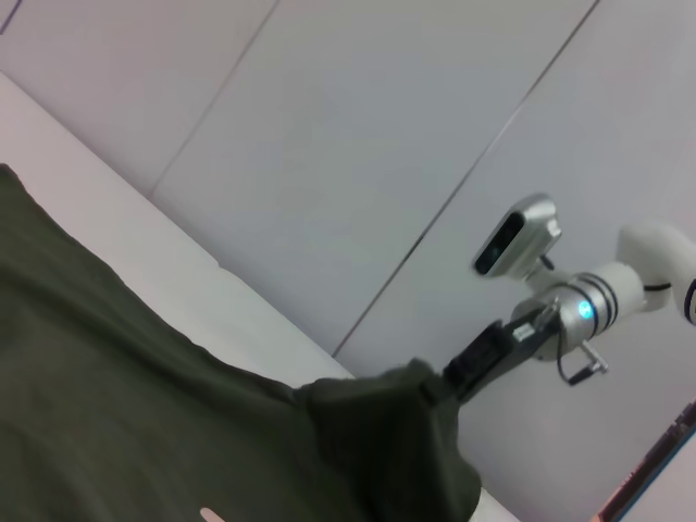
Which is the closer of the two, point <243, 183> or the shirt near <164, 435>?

shirt near <164, 435>

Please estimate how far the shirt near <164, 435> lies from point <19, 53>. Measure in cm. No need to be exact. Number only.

88

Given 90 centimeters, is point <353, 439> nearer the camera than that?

yes

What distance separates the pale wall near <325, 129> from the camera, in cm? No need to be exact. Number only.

92

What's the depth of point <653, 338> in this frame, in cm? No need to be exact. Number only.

80

